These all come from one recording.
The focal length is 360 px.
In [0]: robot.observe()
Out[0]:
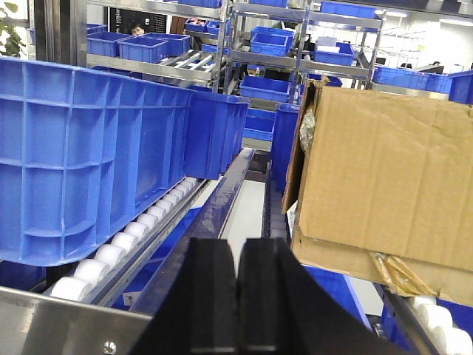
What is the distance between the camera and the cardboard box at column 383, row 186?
366 millimeters
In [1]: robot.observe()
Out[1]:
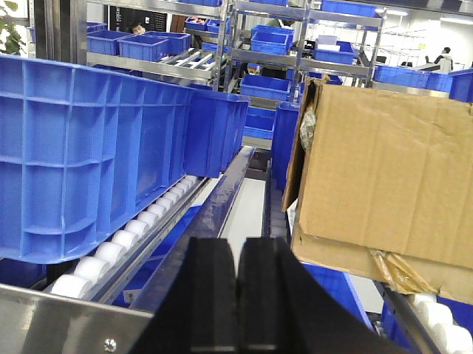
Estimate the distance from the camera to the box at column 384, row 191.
366 millimeters
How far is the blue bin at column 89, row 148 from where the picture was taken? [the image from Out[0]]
320 millimeters
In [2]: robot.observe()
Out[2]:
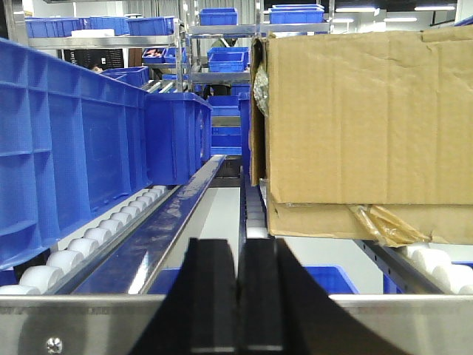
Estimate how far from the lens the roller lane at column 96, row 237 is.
385 millimeters
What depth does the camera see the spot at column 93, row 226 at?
463 millimeters
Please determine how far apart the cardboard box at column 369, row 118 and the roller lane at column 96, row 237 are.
293 millimeters
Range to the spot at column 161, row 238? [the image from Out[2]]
297 millimeters
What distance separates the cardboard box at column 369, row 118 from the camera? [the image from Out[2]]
337 millimeters
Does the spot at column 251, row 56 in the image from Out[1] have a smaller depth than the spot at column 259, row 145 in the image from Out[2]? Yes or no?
no
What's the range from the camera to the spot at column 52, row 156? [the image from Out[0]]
294 millimeters
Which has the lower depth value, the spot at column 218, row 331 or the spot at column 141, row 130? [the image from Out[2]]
the spot at column 218, row 331
